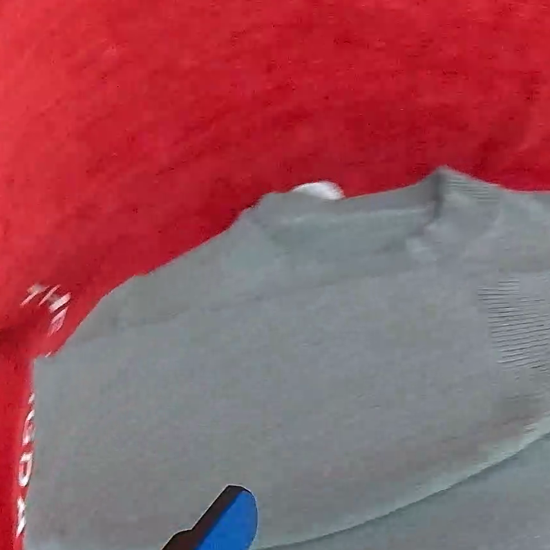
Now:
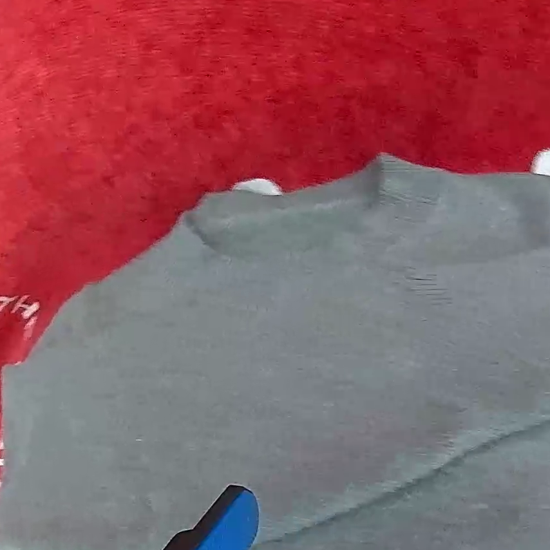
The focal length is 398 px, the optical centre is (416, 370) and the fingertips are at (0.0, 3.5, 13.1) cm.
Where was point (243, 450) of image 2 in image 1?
[288, 448]
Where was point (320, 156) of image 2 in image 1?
[386, 165]
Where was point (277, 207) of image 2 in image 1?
[343, 209]
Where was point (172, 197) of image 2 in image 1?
[234, 194]
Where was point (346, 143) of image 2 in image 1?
[412, 155]
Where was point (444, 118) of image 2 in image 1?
[503, 139]
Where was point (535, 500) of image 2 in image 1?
out of view
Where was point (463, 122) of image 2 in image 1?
[519, 144]
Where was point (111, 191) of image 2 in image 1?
[170, 183]
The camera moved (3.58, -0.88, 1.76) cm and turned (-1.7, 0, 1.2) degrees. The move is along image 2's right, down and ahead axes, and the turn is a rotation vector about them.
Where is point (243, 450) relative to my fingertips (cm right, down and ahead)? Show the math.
Same point in image 1: (288, 448)
Lens distortion: too large to triangulate
Depth ~ 16.7 cm
Right of the camera ~ -7.9 cm
Down from the camera ~ 3.7 cm
From the fingertips = (right, down, depth) - fingertips = (-7.9, 3.7, 16.7) - (0.0, 3.5, 13.1) = (-7.9, 0.2, 3.6) cm
Would the fingertips close on that exact spot? no
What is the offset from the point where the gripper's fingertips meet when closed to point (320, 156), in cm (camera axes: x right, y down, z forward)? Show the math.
Same point in image 1: (386, 165)
Lens distortion: too large to triangulate
Depth ~ 21.5 cm
Right of the camera ~ -6.0 cm
Down from the camera ~ -13.3 cm
From the fingertips = (right, down, depth) - fingertips = (-6.0, -13.3, 21.5) - (0.0, 3.5, 13.1) = (-6.0, -16.8, 8.4) cm
Would the fingertips close on that exact spot? no
